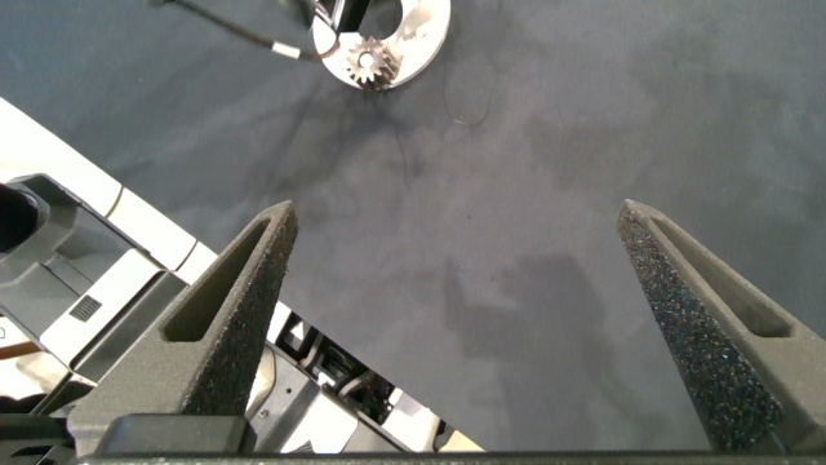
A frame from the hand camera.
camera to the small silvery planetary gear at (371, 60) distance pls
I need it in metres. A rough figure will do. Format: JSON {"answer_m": 0.38}
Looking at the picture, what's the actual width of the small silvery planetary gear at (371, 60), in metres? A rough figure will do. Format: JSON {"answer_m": 0.05}
